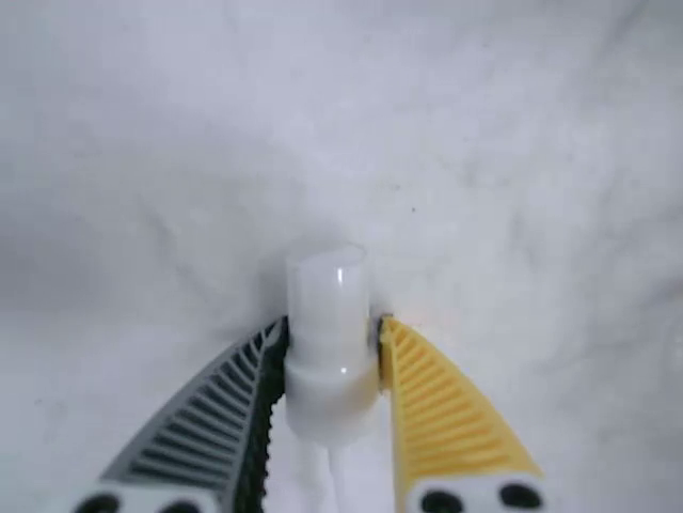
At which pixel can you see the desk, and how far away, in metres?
[512,161], 0.123 metres

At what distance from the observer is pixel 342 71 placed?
0.112 meters

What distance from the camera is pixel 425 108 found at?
0.379ft

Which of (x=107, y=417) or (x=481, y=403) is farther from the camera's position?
(x=107, y=417)

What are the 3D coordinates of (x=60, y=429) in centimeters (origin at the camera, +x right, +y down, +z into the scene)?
(-9.0, 5.4, 15.4)

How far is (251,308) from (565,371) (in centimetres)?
9.6

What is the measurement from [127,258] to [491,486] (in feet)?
0.340

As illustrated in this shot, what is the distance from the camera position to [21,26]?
0.108m

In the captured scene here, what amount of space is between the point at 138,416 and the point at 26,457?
0.137 feet

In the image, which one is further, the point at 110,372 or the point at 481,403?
the point at 110,372

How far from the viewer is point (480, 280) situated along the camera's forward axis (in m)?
0.135

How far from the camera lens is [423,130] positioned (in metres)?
0.117

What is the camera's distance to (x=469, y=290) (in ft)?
0.447

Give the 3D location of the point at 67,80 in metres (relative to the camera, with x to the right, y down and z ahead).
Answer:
(-0.064, -0.041, 0.113)

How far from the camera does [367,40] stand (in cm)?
11.0

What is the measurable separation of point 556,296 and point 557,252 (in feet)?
0.044

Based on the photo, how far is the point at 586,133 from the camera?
12.0 centimetres
